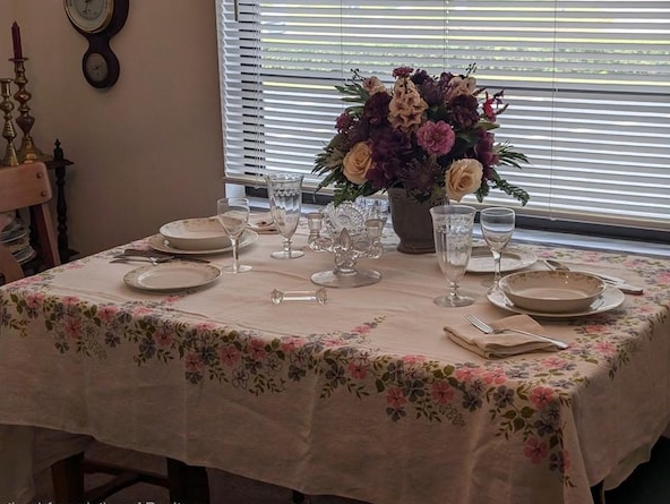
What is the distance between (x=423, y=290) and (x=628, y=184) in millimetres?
880

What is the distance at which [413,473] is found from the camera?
61.9 inches

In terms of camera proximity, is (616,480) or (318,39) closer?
(616,480)

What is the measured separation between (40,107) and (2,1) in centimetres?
39

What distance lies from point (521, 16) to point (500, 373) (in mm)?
1358

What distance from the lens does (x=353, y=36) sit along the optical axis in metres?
2.88

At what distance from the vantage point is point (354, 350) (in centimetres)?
162

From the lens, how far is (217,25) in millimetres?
3097

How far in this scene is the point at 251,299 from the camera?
1.91 m

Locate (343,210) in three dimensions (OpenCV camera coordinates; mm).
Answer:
(19, -92, 2184)

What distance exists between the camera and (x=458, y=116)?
81.3 inches

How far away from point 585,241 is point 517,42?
56cm

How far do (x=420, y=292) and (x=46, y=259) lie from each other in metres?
1.20

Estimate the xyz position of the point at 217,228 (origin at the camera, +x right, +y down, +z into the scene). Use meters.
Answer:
(-0.27, -0.06, 2.33)

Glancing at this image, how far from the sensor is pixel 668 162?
8.12 feet

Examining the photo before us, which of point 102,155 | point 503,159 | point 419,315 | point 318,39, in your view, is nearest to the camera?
point 419,315

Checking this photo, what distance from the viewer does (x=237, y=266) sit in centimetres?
210

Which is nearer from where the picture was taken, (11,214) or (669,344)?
(669,344)

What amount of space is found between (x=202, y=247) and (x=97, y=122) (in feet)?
4.81

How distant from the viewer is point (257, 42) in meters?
3.09

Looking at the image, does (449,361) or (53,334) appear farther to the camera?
(53,334)

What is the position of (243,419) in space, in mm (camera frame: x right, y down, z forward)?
(-159, 292, 1739)

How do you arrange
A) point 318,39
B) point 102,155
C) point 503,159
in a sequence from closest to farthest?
point 503,159, point 318,39, point 102,155
